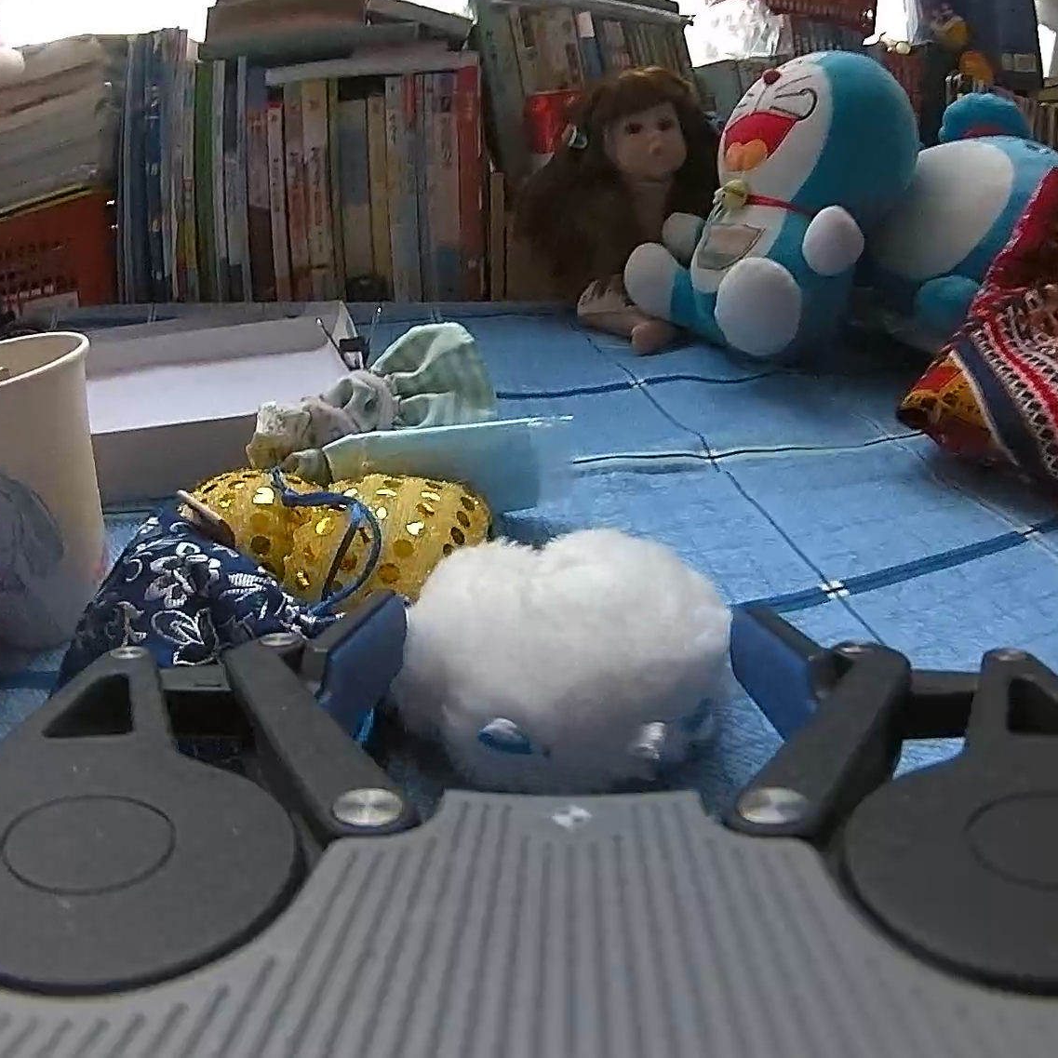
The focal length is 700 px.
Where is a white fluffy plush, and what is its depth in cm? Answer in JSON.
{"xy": [569, 664], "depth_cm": 12.0}
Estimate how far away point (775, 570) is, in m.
0.239
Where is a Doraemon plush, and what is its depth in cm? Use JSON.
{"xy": [930, 253], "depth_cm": 41.7}
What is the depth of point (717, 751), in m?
0.161
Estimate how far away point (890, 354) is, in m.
0.493
